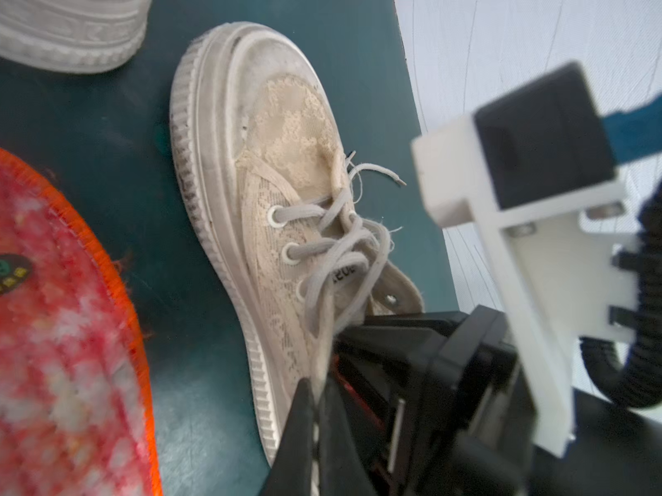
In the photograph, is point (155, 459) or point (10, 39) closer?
point (10, 39)

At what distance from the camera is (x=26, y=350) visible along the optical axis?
0.085m

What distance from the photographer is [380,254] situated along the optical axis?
0.130 m

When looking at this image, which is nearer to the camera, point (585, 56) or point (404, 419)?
point (404, 419)

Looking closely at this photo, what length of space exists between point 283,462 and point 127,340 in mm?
84

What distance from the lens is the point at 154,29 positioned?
5.33 inches

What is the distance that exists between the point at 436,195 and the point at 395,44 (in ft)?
1.262

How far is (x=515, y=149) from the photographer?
0.245 feet

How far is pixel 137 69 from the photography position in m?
0.128

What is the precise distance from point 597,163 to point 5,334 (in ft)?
0.559

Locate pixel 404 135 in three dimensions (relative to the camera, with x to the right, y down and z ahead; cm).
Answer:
(9.5, -13.9, 36.9)

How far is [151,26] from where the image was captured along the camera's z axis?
0.442ft

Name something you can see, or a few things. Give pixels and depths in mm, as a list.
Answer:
- loose red-orange insole (7, 321): 84 mm
- shoe (286, 172): 142 mm

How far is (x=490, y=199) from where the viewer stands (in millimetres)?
79

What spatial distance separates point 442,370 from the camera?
9.2cm

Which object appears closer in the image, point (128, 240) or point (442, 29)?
point (128, 240)

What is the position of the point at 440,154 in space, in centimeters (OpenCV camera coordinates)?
(3.3, -2.7, 8.6)

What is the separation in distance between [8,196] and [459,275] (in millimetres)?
524
